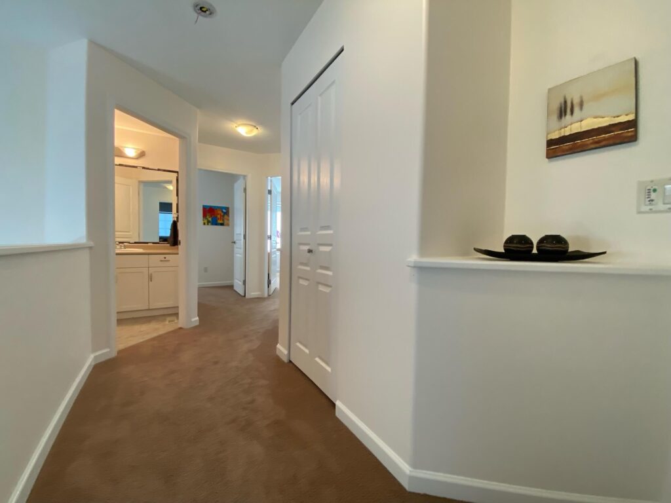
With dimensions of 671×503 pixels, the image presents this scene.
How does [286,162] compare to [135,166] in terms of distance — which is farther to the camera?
[135,166]

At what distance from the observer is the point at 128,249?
387 cm

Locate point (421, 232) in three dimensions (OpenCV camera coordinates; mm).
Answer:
(343, -77, 1148)

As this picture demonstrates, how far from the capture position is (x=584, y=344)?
0.99m

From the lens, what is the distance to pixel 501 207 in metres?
1.40

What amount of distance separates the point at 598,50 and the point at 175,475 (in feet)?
8.06

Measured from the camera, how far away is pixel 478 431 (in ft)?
3.64

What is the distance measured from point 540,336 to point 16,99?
398 cm

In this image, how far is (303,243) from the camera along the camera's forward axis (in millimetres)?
2162

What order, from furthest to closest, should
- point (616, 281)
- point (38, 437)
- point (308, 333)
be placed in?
point (308, 333)
point (38, 437)
point (616, 281)

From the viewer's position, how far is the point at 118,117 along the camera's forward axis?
3.36 meters

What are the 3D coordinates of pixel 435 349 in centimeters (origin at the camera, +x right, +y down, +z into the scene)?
(39, 38, 113)

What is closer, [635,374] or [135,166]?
[635,374]

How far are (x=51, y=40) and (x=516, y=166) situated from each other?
3.47 meters

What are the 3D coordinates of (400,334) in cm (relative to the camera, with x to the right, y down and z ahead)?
(27, 35, 122)

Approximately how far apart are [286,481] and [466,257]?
1217 mm

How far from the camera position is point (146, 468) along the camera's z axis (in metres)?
1.28

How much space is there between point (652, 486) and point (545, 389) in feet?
1.46

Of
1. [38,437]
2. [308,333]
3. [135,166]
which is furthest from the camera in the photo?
[135,166]

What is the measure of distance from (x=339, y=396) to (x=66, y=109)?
9.95 ft

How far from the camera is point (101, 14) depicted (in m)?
1.98

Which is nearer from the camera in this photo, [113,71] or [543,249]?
[543,249]

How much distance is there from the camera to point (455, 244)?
1.24m
